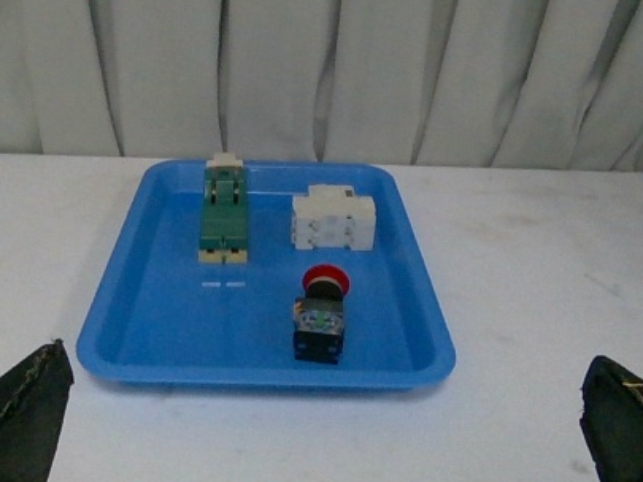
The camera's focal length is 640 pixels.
Q: How far into the scene is the point at (54, 413), counting from the camera in centimetres? Format: JSON
A: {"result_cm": 9.2}
Q: How far into the scene is the point at (199, 206), counting from the camera in centimetres? Format: JSON
A: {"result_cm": 65.8}
Q: How far into the scene is the tray at (157, 335), counting from the camera in centimetres? Format: JSON
A: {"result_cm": 49.0}
Q: How far into the scene is the point at (616, 295), counting from the camera in centimetres? Format: JSON
A: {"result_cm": 58.8}
